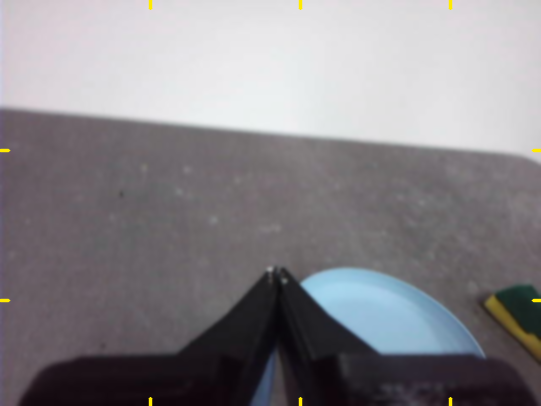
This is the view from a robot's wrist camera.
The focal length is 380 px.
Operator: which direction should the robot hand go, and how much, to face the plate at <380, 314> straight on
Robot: Right 4.4 in, then down 7.3 in
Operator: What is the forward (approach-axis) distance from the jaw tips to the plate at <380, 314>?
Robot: 9.2 in
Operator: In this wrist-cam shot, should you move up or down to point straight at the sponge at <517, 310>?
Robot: Down
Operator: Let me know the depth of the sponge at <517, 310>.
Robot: 17.4 in
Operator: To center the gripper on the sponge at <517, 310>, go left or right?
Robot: Right
